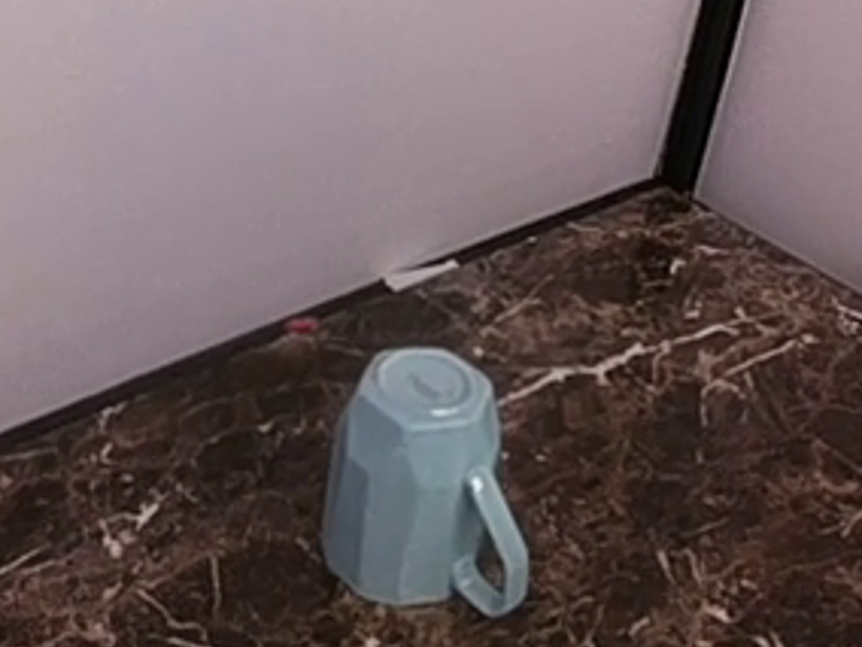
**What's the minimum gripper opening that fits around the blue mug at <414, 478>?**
Around 8.1 cm across.

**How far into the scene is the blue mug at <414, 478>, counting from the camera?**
I'd say 45.9 cm.

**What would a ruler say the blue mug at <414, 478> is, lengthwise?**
Roughly 12.6 cm at its longest.

